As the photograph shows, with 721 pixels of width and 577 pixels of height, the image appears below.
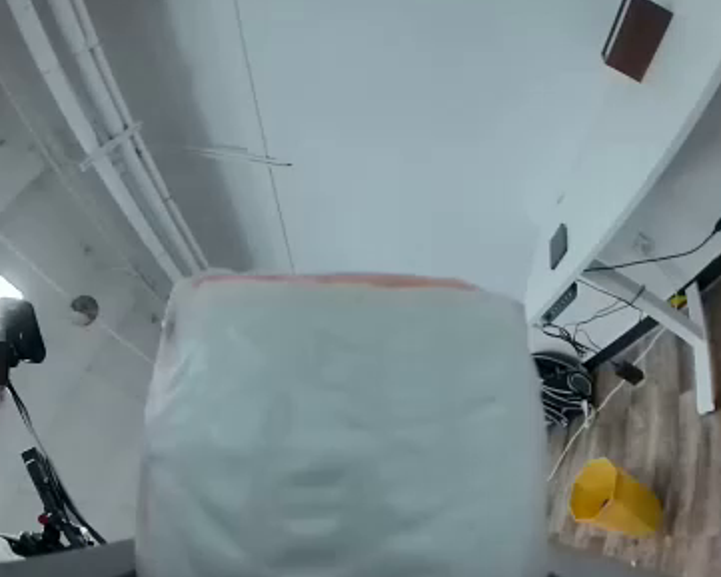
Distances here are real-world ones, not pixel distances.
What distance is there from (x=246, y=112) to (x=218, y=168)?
45.3cm

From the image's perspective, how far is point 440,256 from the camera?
61.99 inches

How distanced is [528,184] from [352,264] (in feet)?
3.546

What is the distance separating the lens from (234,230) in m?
2.095

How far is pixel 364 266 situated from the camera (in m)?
1.868

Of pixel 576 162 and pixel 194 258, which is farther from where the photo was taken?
pixel 194 258

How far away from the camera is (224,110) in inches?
54.91

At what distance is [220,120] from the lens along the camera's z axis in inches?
56.99

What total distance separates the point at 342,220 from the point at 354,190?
0.216 m

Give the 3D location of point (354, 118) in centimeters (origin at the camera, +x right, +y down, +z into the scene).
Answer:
(-2.1, -70.3, 123.1)

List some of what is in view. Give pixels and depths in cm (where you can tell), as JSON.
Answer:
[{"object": "packet", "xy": [338, 458]}, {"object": "bucket", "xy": [614, 496], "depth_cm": 59.3}]

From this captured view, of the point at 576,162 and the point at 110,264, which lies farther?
the point at 110,264

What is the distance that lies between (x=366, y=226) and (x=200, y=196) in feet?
3.819

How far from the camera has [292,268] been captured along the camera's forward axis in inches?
85.56

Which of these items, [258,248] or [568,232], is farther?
[258,248]

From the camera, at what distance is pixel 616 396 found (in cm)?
114.7

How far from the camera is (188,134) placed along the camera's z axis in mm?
1574

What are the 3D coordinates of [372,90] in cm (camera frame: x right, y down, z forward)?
(4.8, -76.1, 112.1)
